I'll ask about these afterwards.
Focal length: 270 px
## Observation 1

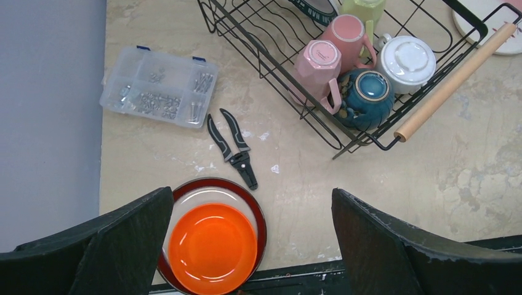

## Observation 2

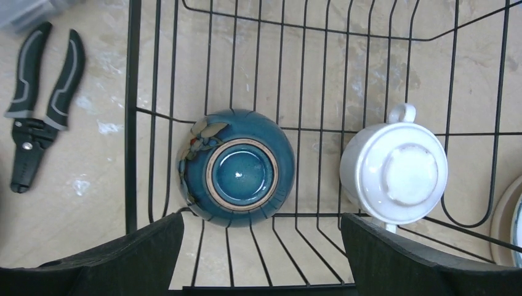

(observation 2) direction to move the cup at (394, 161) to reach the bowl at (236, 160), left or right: left
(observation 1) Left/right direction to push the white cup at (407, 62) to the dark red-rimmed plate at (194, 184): left.
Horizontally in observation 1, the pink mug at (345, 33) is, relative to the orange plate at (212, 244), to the right.
